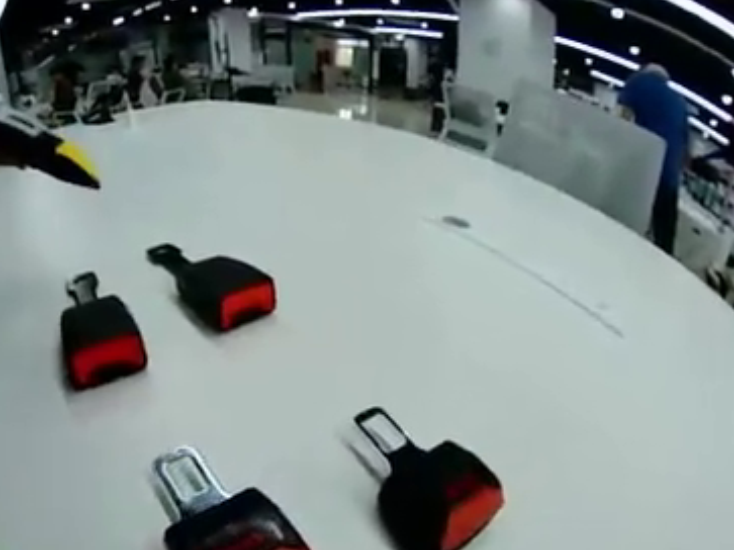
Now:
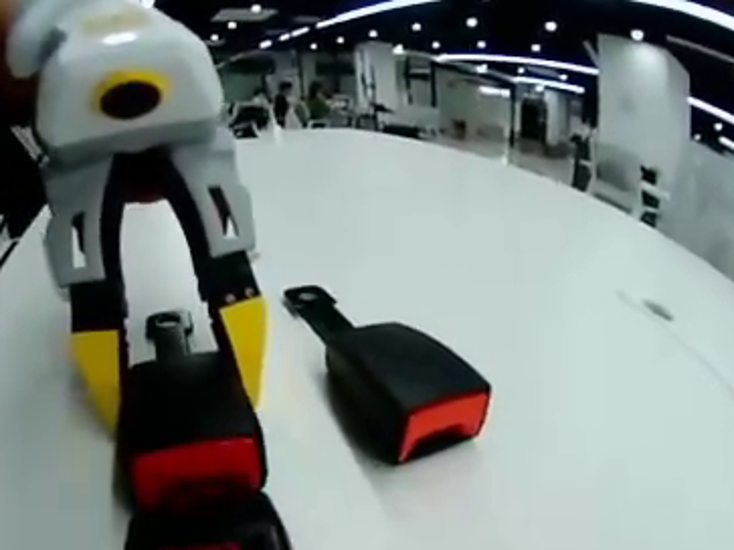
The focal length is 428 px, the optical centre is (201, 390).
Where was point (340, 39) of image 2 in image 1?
[194, 8]
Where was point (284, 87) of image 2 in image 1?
[137, 61]
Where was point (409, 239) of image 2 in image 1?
[240, 198]
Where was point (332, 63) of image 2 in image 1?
[186, 32]
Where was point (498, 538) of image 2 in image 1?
[292, 360]
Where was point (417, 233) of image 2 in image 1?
[248, 192]
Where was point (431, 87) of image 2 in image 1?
[287, 46]
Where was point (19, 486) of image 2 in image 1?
[0, 392]
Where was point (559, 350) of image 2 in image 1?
[349, 257]
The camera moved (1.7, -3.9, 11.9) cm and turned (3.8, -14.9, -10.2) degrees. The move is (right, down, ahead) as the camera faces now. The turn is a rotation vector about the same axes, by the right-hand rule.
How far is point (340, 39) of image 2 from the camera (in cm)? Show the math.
Same point in image 1: (194, 8)
Lens distortion: too large to triangulate
Depth by eye: about 429.8 cm
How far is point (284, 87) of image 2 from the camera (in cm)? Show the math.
Same point in image 1: (137, 61)
Lens distortion: too large to triangulate
Depth by eye: about 497.7 cm
